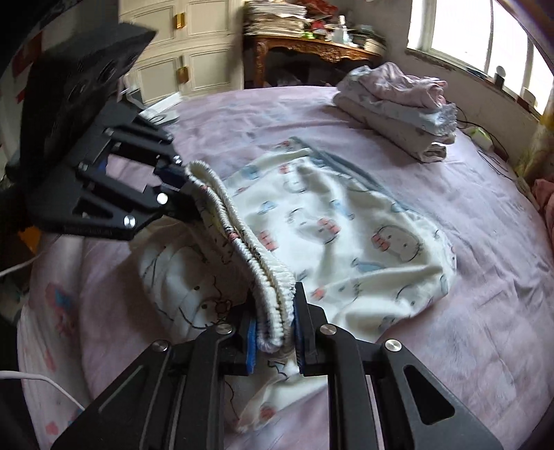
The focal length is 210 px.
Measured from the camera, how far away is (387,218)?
0.653ft

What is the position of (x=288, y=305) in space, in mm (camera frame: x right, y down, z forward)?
(5, 32, 92)

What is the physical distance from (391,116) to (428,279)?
35.8cm

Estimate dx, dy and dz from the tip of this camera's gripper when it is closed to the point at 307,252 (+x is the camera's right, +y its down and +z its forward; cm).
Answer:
(2.5, -2.1, 5.5)

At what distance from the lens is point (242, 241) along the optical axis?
0.360 feet

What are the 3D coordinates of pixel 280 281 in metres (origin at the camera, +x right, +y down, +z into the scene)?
(0.002, 0.022, 0.097)

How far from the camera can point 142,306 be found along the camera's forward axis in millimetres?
152

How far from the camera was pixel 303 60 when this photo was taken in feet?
3.600

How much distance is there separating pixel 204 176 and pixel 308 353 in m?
0.125

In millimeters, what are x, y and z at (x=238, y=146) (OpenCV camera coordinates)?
(-60, -136, 307)

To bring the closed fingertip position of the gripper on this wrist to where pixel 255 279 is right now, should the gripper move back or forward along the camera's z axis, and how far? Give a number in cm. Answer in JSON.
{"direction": "back", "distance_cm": 3.3}

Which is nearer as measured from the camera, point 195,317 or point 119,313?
point 195,317

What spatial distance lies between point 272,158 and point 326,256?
0.505 ft

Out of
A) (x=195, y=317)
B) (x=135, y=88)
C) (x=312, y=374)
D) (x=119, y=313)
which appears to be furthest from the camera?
(x=135, y=88)

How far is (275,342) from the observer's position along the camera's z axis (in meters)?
0.085

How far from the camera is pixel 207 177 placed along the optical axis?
13.8 centimetres

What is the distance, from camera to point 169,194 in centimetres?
12.9

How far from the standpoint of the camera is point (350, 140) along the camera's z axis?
35.1cm

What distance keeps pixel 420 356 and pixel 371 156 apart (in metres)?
0.309

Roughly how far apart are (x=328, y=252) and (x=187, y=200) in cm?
12.4

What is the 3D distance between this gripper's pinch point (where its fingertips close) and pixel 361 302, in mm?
69

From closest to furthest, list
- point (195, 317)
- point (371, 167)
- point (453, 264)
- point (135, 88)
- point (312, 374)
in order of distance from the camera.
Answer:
point (312, 374), point (195, 317), point (453, 264), point (371, 167), point (135, 88)

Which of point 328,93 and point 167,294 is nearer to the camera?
point 167,294

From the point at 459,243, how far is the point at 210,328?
1.028 feet

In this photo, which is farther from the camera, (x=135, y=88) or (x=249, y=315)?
(x=135, y=88)

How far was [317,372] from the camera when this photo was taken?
0.063 m

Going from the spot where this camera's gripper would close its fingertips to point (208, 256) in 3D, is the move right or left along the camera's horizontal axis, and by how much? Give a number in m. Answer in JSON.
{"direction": "left", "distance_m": 0.046}
